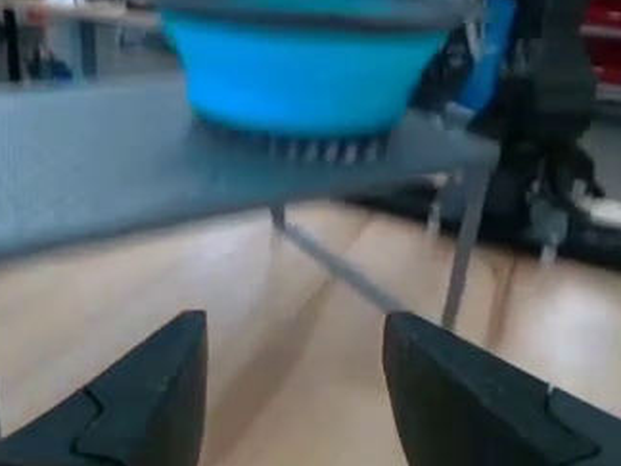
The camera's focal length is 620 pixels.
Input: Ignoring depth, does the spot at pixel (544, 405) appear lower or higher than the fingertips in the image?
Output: The spot at pixel (544, 405) is lower in the image.
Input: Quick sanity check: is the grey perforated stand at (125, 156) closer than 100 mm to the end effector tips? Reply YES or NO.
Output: NO
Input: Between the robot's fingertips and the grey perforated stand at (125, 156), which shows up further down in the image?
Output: The robot's fingertips are further down in the image.
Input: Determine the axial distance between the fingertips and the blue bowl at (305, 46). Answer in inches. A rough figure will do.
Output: 9 in more.
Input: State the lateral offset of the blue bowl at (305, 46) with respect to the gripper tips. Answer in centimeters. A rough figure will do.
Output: 2 cm right, approximately.
